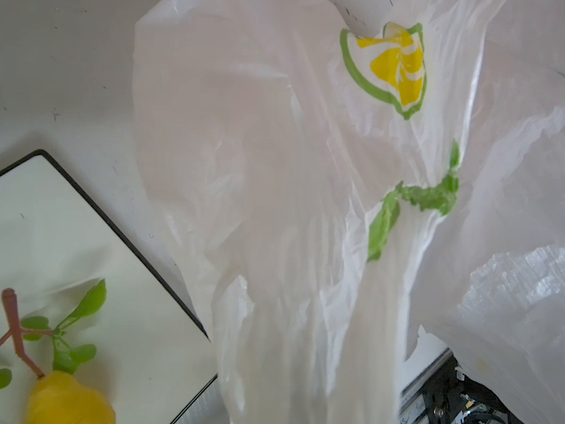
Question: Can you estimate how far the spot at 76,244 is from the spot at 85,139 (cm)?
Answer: 7.9

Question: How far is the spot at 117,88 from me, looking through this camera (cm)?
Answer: 28.2

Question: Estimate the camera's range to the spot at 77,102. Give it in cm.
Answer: 27.0

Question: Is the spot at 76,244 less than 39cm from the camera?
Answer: yes

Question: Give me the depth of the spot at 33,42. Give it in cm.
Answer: 25.9

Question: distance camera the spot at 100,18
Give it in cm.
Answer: 27.8

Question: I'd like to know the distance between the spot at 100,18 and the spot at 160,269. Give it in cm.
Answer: 20.7

